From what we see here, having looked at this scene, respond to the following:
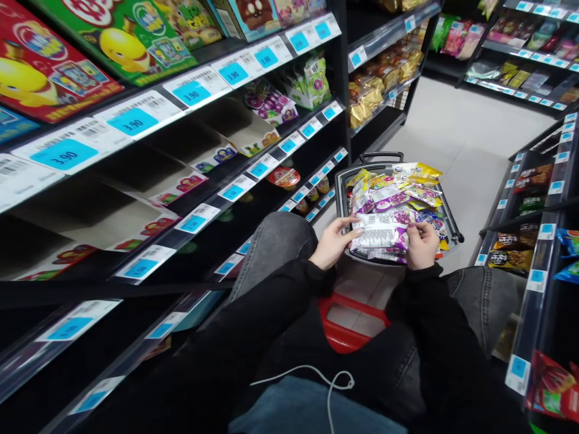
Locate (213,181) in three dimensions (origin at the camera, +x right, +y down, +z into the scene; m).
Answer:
(-0.151, -0.102, 0.520)

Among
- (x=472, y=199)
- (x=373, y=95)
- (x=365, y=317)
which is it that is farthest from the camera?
(x=472, y=199)

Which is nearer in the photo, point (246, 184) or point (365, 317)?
point (246, 184)

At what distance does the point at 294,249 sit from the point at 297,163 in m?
0.499

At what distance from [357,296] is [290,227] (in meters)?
0.656

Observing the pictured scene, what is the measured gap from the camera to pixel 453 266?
696 mm

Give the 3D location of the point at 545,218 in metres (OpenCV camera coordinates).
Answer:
(0.835, 0.008, 0.390)

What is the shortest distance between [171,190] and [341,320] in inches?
31.97

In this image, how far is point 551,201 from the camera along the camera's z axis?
396mm

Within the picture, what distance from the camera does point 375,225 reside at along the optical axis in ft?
1.056

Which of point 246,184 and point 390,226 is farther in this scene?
point 246,184

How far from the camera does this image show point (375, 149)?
1030 millimetres

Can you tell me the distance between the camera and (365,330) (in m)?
0.760

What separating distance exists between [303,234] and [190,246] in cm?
41.5

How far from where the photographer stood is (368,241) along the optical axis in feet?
1.028

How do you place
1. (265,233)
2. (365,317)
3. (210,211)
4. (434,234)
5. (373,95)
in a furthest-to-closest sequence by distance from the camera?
1. (365,317)
2. (373,95)
3. (210,211)
4. (265,233)
5. (434,234)

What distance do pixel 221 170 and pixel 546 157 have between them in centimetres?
166.4

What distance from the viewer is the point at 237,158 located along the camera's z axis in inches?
21.02

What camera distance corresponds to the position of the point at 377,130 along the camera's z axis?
124.3 centimetres

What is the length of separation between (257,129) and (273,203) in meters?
0.299

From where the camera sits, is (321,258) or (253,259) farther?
(253,259)

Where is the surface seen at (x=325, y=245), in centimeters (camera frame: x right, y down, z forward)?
(6.0, 6.7, 33.9)

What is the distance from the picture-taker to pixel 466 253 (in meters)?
0.753
